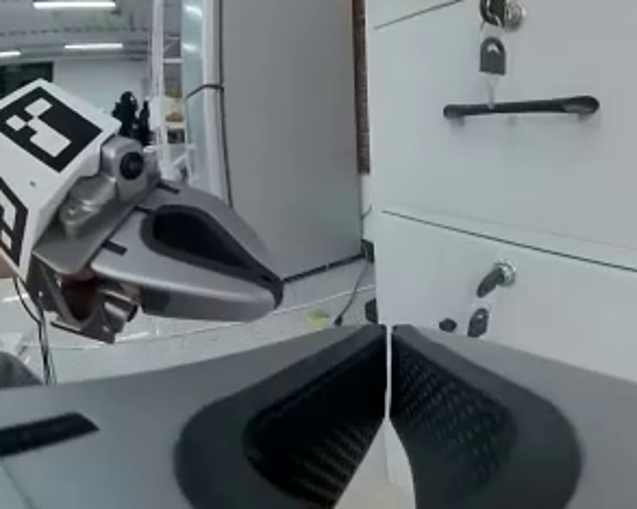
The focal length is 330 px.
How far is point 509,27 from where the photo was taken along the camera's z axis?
16.2 centimetres

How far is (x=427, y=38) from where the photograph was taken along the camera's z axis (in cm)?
22.4

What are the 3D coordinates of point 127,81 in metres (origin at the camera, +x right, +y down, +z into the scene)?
(-3.959, -3.145, 5.724)

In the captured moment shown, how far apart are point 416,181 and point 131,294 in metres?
0.235

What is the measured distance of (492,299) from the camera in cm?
24.9

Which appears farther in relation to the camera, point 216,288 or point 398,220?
point 398,220

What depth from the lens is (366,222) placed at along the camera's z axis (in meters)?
1.355

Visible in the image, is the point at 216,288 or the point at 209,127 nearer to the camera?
the point at 216,288

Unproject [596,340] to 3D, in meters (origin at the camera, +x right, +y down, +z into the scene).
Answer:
(0.183, 0.071, 0.180)

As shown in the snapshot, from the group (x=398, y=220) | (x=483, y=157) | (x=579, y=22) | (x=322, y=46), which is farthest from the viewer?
(x=322, y=46)

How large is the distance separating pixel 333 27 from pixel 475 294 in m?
1.145

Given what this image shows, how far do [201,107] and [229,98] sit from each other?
4.16 inches

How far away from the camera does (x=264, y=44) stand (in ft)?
3.055

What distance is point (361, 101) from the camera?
3.924ft

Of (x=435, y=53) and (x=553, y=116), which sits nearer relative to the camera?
(x=553, y=116)

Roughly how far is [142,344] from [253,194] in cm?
56.2

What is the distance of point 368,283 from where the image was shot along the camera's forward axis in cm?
119.2

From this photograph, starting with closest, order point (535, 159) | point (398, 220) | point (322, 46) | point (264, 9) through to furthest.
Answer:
point (535, 159)
point (398, 220)
point (264, 9)
point (322, 46)

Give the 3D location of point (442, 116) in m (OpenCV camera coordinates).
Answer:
(0.099, -0.111, 0.238)

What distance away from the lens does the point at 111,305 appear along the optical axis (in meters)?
0.198

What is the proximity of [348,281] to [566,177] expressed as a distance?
42.29 inches

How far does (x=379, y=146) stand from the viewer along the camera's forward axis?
31.5 cm

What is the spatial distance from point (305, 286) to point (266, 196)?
34.8 centimetres
